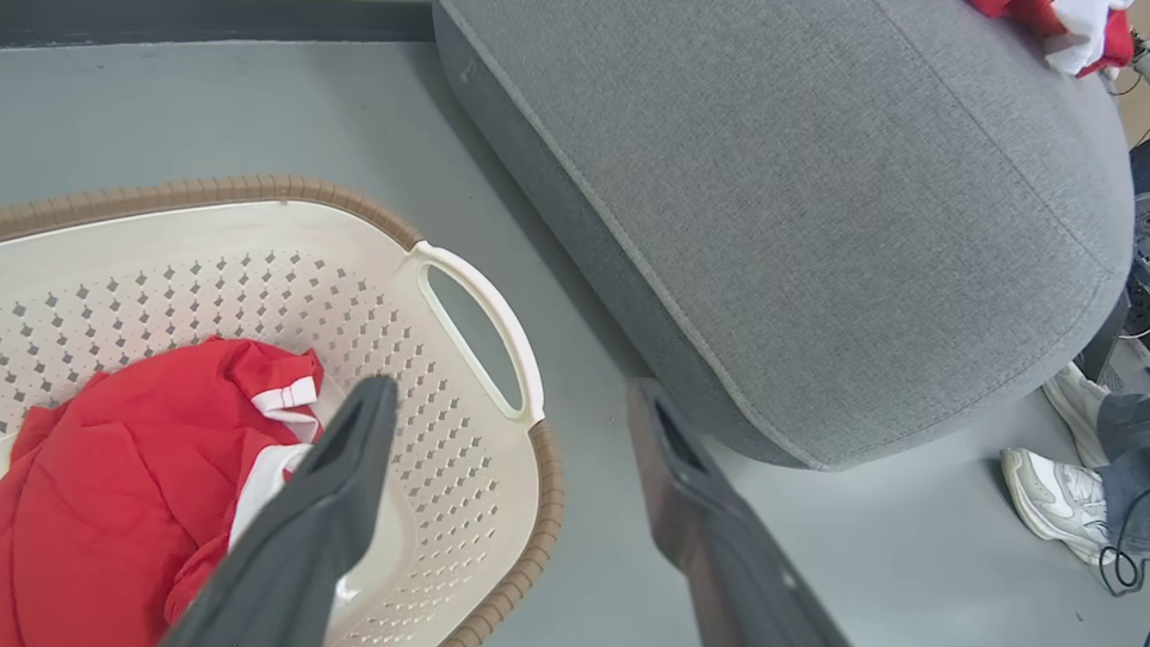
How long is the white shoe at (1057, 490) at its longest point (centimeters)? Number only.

16.4

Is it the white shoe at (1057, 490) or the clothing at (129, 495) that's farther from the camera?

white shoe

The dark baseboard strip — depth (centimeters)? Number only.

42.1

